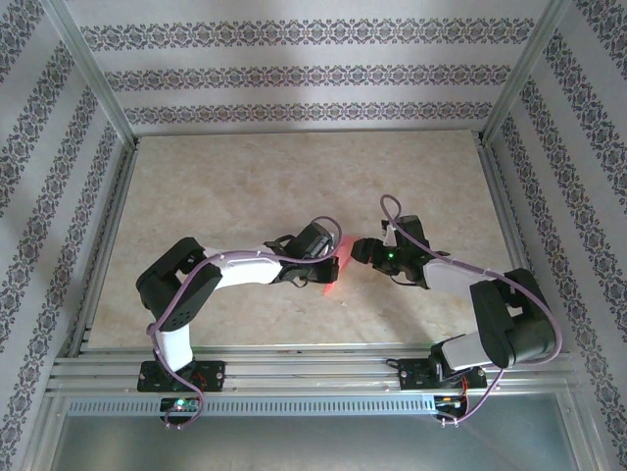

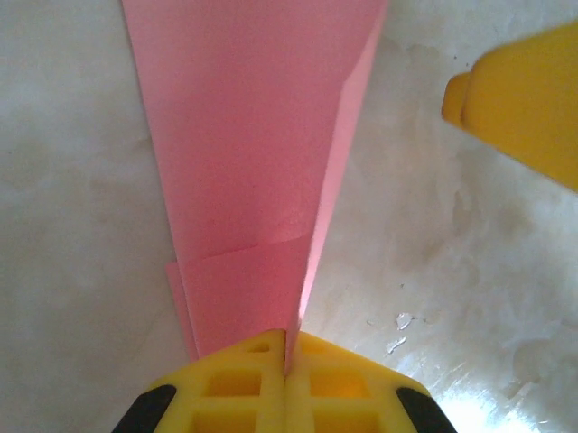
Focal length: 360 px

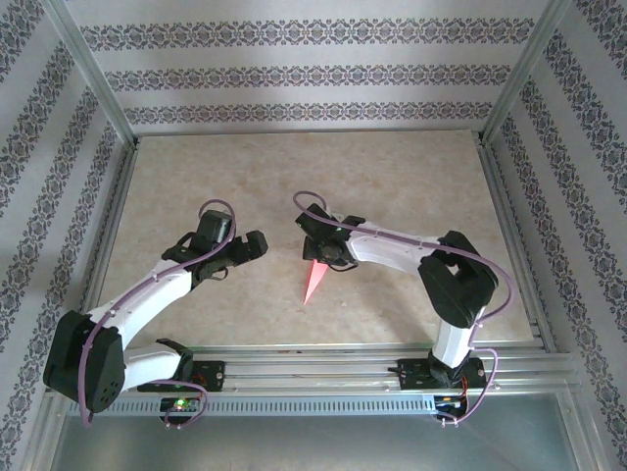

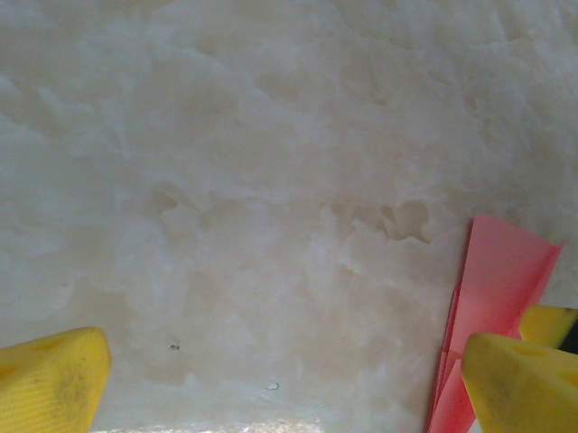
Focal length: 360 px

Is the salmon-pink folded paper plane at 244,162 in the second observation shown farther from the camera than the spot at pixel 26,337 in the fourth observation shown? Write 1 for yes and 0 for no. 0
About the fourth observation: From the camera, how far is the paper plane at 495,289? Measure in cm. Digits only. 26.1
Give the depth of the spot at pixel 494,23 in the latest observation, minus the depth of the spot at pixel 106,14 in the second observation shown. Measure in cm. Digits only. 18.5
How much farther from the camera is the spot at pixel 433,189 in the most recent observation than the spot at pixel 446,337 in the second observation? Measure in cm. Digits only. 8.3
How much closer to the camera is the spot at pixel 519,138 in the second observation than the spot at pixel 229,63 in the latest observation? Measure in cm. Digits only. 12.2
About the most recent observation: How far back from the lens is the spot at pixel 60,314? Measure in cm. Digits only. 14.7
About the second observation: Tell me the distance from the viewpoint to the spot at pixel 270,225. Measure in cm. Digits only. 11.3
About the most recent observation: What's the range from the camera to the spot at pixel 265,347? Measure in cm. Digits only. 18.4
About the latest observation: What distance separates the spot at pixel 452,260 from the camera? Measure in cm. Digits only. 24.4
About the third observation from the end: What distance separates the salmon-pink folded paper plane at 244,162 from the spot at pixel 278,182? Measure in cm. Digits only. 1.3
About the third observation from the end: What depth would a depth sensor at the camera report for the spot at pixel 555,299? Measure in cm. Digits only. 19.9
